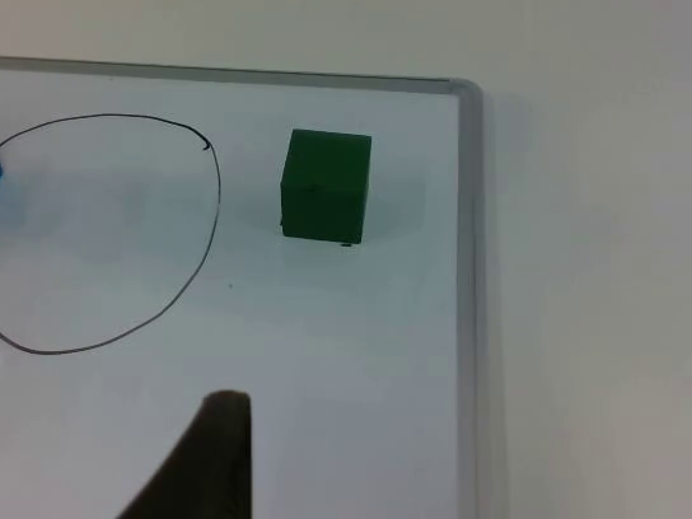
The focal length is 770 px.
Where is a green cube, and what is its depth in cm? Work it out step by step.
Pixel: (326, 176)
Edge pixels: (318, 240), (329, 132)
Size in pixels = sqrt((329 - 318)^2 + (240 - 132)^2) = 109 px
Real size: about 6.6 cm
Distance = focal length * real size / size in pixels = 770 * 6.6 / 109 = 46.6 cm
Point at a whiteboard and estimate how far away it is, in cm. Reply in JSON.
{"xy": [349, 341], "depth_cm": 43.4}
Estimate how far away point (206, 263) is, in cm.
47.6
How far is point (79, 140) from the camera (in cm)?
55.7
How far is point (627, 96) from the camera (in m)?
0.561
